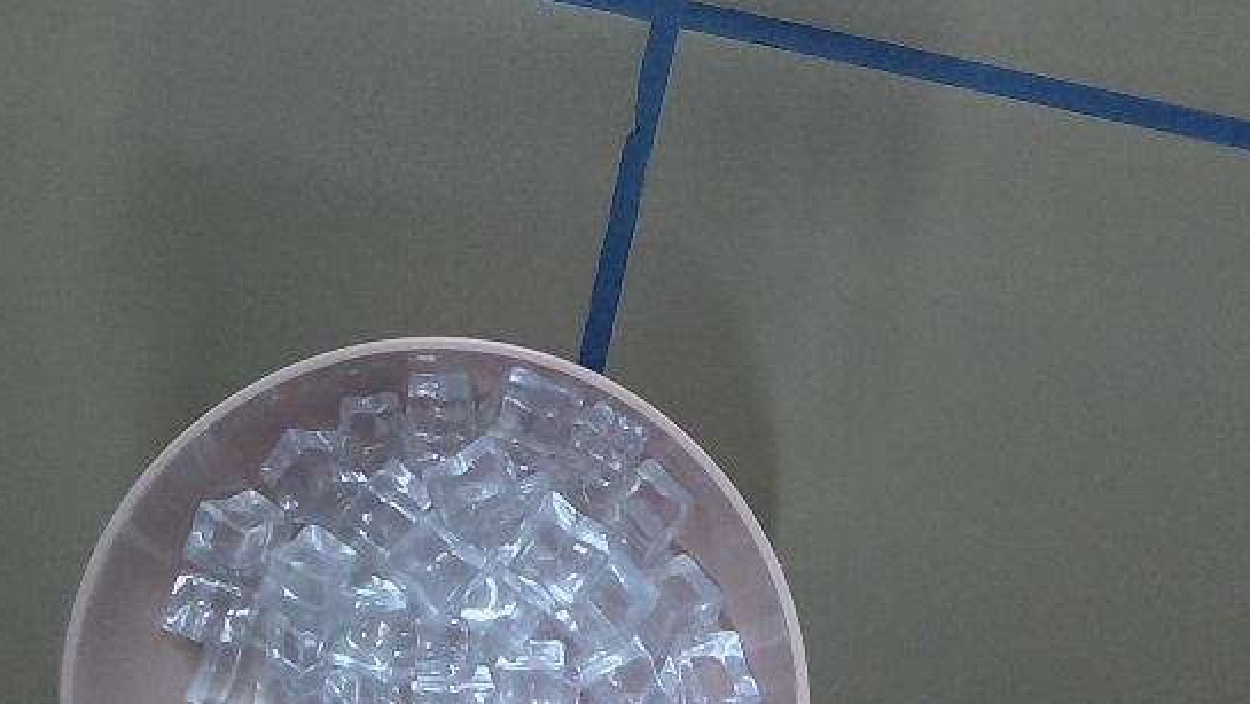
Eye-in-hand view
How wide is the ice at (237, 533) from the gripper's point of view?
2.5 centimeters
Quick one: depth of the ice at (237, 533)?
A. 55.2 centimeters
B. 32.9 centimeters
B
